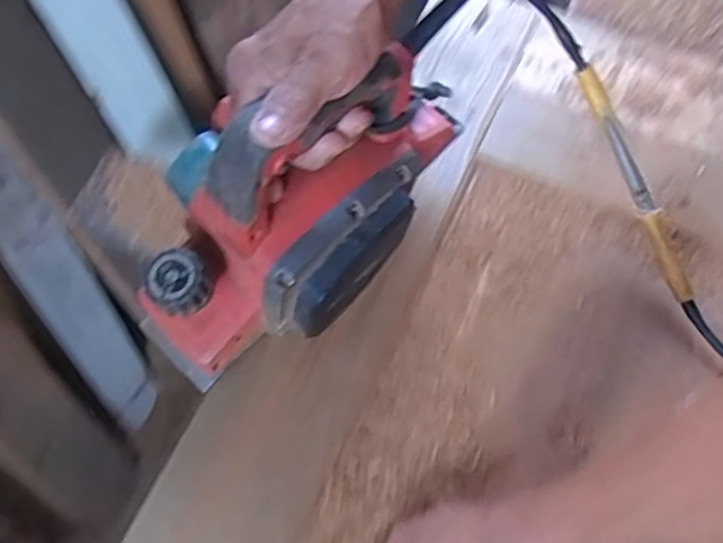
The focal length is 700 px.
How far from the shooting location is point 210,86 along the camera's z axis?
842 millimetres

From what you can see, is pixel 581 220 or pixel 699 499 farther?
pixel 581 220

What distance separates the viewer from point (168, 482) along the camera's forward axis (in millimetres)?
495

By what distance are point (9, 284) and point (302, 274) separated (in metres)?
0.454

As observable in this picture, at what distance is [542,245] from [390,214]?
15.6 centimetres

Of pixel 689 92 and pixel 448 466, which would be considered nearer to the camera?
pixel 448 466

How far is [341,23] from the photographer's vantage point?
0.382 metres

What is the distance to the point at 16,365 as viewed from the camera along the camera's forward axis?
75.2cm

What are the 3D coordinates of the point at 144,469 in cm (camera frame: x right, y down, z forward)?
(-29.5, 26.9, 95.3)

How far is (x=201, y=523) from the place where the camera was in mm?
488

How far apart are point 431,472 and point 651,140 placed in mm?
346

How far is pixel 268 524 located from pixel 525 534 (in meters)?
0.180

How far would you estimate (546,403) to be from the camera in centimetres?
51.9

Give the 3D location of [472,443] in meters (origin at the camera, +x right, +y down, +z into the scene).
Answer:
(0.080, 0.124, 0.505)

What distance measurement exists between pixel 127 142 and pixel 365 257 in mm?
416

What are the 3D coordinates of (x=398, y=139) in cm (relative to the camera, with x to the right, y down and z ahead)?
(2.6, -9.3, 49.3)

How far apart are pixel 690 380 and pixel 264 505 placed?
0.341 metres

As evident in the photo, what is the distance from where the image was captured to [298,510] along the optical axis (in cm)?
49.6

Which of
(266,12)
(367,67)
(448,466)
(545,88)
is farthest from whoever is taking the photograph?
(266,12)

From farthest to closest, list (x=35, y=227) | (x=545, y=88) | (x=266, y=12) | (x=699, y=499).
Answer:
(x=266, y=12)
(x=35, y=227)
(x=545, y=88)
(x=699, y=499)

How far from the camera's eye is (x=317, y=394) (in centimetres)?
52.9

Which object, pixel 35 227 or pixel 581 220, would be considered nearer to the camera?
pixel 581 220

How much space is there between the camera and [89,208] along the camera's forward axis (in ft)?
2.056
